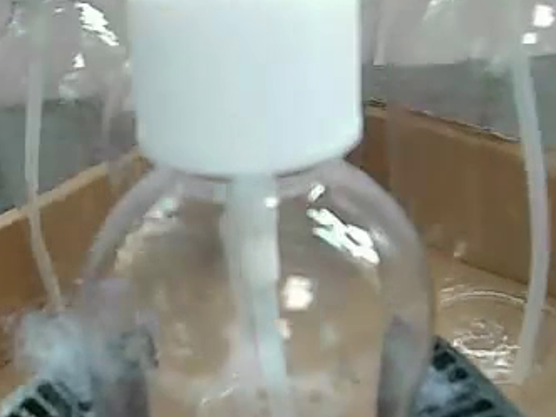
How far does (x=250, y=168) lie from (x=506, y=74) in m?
0.084

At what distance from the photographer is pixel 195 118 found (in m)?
0.072

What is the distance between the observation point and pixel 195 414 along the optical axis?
3.23 inches

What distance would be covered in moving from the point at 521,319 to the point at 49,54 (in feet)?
0.427

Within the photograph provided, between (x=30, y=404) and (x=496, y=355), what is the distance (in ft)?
0.415

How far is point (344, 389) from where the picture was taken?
0.278 ft

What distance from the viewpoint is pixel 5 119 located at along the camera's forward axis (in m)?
0.160

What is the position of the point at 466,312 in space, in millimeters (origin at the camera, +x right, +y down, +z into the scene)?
(48, 27, 202)

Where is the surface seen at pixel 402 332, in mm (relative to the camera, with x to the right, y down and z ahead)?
(14, 14, 88)

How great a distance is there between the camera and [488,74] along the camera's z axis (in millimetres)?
143

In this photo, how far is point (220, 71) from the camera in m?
0.070

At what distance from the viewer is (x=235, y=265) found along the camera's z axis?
0.256 feet

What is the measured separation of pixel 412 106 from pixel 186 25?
0.279 feet

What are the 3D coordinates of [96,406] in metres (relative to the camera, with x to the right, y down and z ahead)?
(-0.022, 0.024, 0.090)

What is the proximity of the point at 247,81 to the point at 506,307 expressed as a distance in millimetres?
150

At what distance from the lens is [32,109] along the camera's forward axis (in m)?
0.154

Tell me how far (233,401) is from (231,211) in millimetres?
21

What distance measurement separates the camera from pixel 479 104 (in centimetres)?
14.6
